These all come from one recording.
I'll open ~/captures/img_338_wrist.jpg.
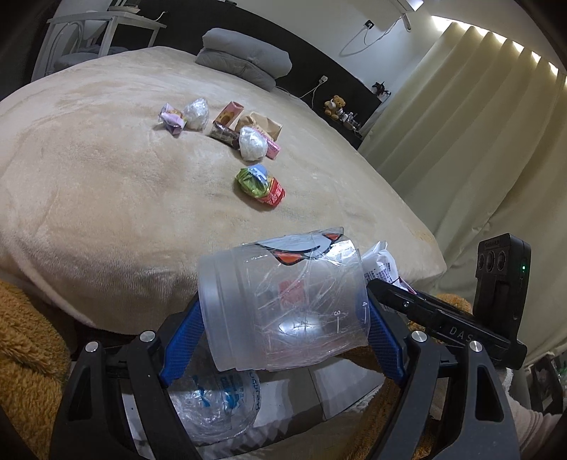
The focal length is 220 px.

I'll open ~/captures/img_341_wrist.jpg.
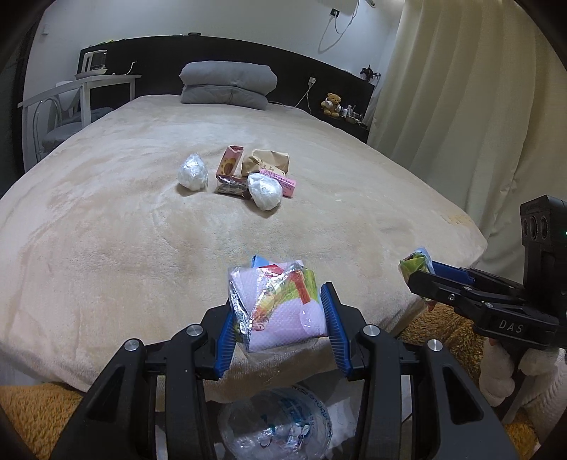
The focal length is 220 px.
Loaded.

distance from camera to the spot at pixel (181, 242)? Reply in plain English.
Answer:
The spot at pixel (181, 242) sits about 228 millimeters away.
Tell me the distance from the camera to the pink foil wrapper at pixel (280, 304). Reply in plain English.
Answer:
I'd say 94 millimeters.
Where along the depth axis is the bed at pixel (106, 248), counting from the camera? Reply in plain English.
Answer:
Approximately 178 millimeters.
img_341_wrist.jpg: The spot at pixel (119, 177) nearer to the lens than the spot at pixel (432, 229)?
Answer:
yes
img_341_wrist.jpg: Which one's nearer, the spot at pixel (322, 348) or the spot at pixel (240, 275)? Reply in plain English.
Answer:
The spot at pixel (240, 275) is nearer the lens.
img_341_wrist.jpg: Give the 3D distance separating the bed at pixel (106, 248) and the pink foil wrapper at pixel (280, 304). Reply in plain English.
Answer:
Just about 208 millimeters.
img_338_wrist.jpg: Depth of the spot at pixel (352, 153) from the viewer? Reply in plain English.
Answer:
Estimated at 978 millimeters.
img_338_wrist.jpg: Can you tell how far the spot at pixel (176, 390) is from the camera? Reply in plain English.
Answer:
Depth: 384 millimeters.
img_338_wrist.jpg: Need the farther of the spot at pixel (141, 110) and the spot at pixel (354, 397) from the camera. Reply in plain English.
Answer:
I'd go with the spot at pixel (354, 397).
